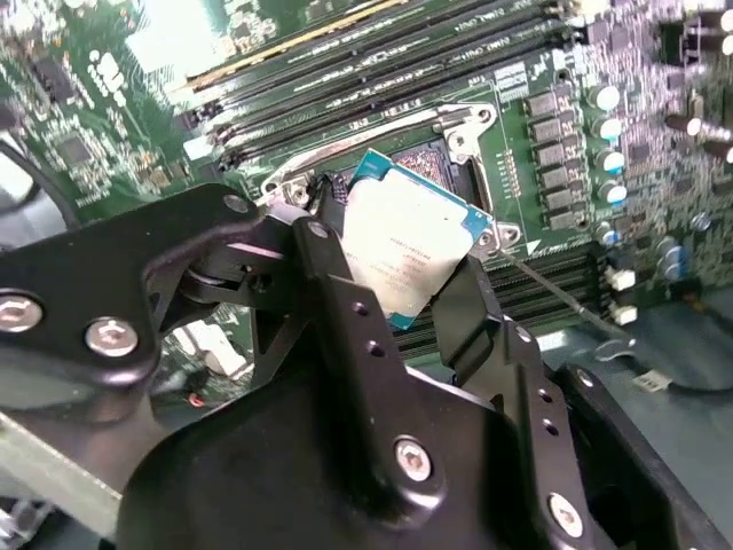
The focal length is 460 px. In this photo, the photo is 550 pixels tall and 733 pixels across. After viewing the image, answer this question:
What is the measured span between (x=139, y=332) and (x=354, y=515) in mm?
39

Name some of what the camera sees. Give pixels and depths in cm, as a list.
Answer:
- green motherboard (538, 80): 17.5 cm
- cpu (403, 245): 15.3 cm

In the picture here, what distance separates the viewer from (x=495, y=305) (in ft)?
0.446

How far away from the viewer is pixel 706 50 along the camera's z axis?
0.527ft

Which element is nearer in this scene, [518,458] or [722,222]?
[518,458]

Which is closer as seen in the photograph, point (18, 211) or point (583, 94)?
point (583, 94)

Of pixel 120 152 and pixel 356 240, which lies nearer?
pixel 356 240

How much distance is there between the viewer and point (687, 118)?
17.3 centimetres

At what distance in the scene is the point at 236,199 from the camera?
10.8 centimetres

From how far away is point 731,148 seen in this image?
0.577ft

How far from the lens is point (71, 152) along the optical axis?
0.640ft

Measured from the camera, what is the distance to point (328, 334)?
0.083m

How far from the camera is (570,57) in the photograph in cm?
17.1

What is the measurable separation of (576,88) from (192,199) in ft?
0.505

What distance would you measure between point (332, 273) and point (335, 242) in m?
0.016

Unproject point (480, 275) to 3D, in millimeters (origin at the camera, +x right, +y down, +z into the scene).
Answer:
(38, 1, 148)

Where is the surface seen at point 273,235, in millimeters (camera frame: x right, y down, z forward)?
(-23, -9, 114)
